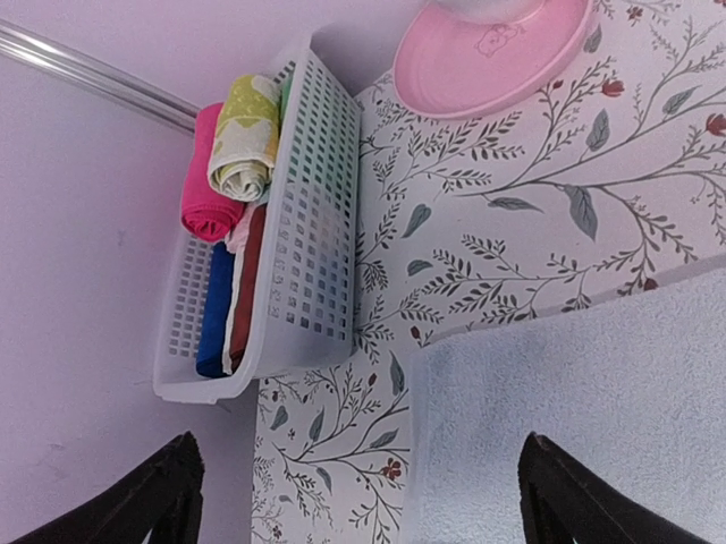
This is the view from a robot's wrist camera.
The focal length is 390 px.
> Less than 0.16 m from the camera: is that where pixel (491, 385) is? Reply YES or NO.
NO
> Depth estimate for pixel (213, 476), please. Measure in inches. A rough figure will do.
About 15 in
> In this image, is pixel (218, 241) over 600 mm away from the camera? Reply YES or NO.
NO
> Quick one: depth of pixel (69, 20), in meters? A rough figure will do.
About 0.31 m
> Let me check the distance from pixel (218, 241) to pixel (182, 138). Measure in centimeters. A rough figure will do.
About 18 cm
